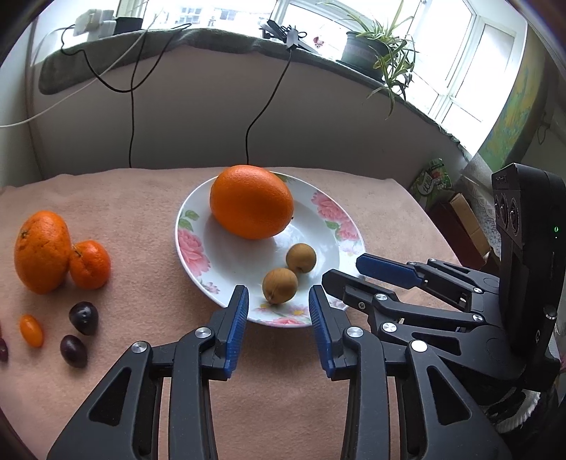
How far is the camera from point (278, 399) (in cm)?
12.3

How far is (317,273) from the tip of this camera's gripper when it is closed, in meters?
0.08

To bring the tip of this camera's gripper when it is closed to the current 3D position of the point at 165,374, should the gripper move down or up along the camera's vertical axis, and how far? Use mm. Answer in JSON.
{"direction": "down", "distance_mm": 17}

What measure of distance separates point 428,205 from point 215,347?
0.89m

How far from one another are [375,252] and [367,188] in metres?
0.16

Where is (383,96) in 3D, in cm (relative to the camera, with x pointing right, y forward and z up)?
(25.7, 40.9, 34.2)

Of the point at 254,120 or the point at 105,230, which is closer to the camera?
the point at 105,230

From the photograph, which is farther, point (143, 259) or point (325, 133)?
point (325, 133)

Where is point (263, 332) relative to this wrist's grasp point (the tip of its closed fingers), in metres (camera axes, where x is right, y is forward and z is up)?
(-0.012, 0.027, -0.041)

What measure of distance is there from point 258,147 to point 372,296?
0.39 meters

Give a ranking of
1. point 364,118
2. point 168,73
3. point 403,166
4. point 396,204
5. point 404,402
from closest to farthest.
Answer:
point 404,402 < point 168,73 < point 396,204 < point 364,118 < point 403,166

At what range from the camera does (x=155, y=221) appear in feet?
0.64

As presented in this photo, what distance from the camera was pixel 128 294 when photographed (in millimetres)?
141

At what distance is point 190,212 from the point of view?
182 millimetres

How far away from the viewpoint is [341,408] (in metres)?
0.12

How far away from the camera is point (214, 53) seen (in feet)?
0.83

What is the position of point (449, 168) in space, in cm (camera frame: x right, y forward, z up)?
(78.9, 74.4, 31.2)

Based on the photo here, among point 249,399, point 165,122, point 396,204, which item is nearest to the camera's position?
point 249,399

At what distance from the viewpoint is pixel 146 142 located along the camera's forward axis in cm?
32.2

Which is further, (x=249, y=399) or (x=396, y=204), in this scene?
(x=396, y=204)

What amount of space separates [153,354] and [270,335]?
108 millimetres

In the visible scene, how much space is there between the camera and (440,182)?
62.9cm

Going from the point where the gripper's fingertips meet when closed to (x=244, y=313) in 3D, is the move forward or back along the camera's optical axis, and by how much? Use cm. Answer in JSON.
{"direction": "back", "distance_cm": 2.7}

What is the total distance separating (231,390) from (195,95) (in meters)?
0.40

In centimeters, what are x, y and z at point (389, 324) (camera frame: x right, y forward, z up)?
(4.9, 8.2, -3.9)

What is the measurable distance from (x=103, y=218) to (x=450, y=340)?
0.944 ft

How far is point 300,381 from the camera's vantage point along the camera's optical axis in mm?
136
